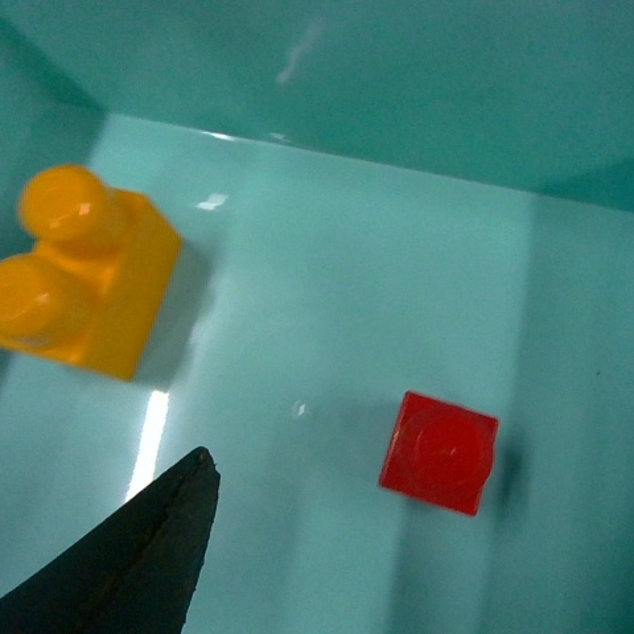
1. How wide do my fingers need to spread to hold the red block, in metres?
0.029m
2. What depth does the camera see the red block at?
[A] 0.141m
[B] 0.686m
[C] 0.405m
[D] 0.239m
A
